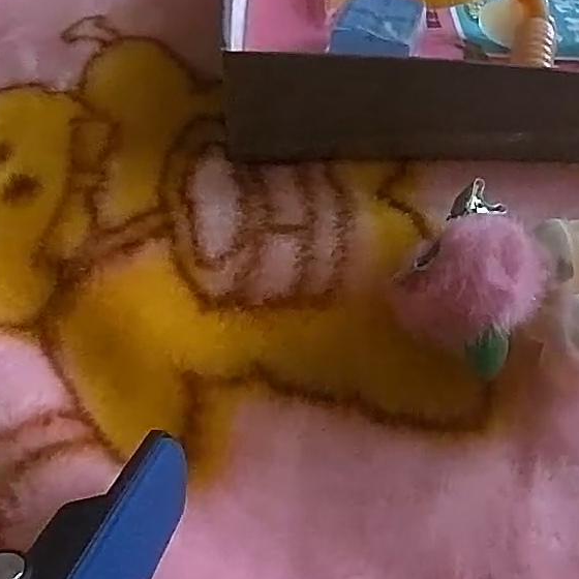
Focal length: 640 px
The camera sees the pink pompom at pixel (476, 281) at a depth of 142 mm.
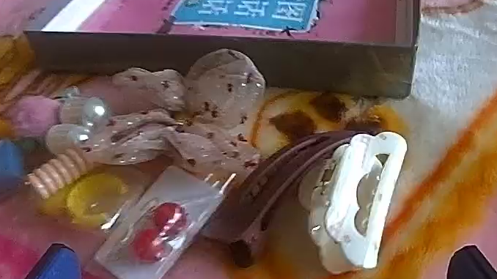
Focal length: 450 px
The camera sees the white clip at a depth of 204 mm.
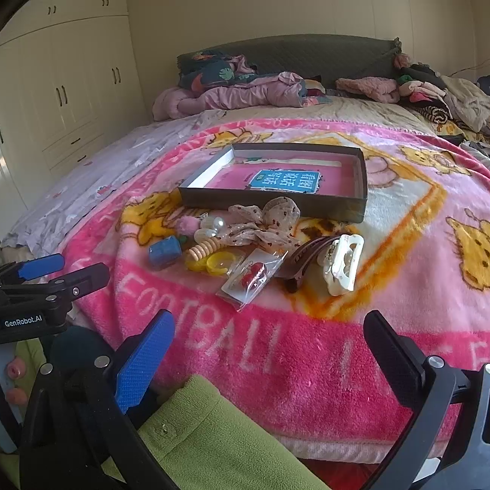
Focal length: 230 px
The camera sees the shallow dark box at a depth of 304 mm.
